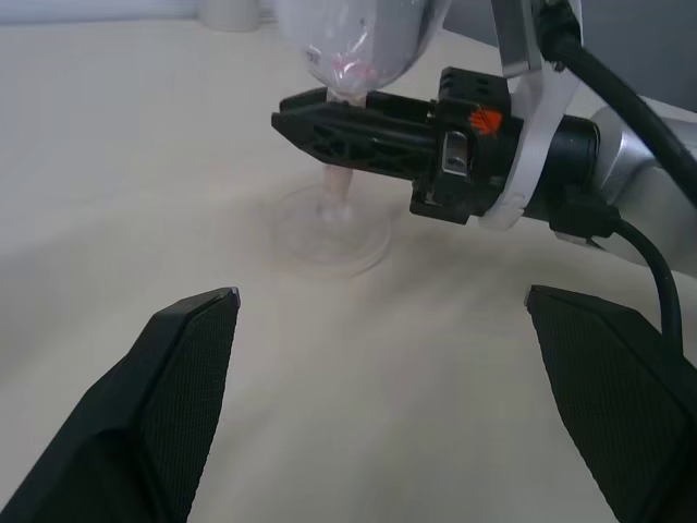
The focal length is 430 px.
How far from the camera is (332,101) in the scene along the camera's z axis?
184 mm

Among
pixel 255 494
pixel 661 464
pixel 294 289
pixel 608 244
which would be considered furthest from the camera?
pixel 294 289

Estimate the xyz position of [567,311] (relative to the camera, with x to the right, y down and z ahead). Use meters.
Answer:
(0.044, 0.010, 0.085)

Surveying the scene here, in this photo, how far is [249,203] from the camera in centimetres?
28.2

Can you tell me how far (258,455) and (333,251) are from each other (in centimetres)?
12.9

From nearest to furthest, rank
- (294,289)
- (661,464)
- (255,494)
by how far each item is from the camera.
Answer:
(661,464) < (255,494) < (294,289)

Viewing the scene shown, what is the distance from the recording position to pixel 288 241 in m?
0.26

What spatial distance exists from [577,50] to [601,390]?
9.8 centimetres

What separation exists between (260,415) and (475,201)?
0.12 meters

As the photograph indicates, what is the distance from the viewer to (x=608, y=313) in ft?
0.25

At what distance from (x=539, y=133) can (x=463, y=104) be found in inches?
1.25

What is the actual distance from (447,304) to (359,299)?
4.8 cm

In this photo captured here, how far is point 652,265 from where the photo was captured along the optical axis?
6.39 inches

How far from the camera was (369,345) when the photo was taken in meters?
0.21

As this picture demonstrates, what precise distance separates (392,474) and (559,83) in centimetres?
15.2

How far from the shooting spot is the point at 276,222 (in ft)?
0.89

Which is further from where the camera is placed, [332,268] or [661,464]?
[332,268]

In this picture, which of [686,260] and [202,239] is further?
[202,239]

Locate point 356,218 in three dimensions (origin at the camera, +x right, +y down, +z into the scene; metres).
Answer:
(0.005, -0.030, 0.283)

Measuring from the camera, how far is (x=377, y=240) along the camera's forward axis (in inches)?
10.59

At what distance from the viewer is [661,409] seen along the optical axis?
61 millimetres

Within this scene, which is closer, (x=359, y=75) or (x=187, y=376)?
(x=187, y=376)

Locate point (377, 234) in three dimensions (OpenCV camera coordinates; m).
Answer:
(0.018, -0.018, 0.273)
